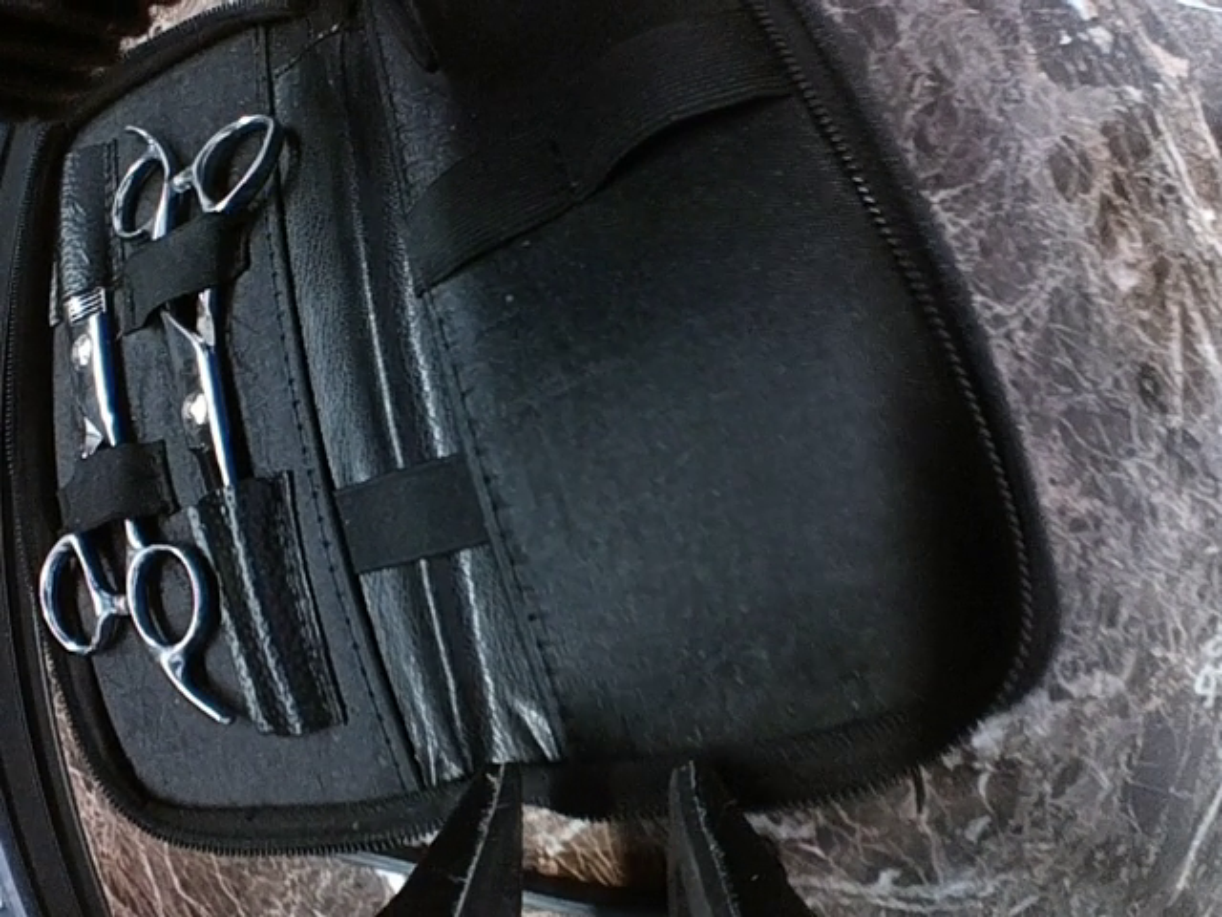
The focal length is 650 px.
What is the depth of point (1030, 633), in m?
0.114
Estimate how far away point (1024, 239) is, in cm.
12.1
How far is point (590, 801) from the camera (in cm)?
11.0
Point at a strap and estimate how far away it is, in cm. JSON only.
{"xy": [413, 514], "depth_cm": 12.3}
